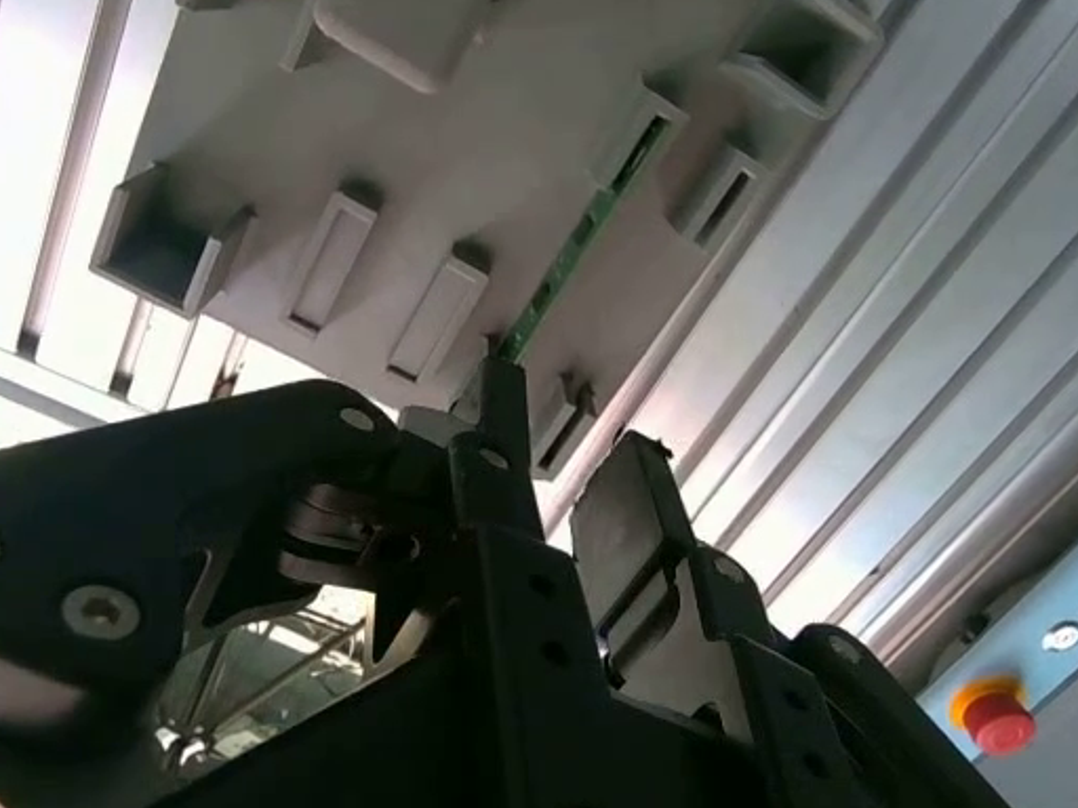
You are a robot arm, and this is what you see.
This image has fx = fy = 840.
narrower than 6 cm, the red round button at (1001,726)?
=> yes
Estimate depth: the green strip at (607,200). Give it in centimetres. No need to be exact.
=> roughly 30 cm
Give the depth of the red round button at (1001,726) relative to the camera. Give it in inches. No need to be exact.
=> roughly 15 in
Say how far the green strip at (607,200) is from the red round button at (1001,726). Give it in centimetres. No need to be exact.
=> roughly 30 cm
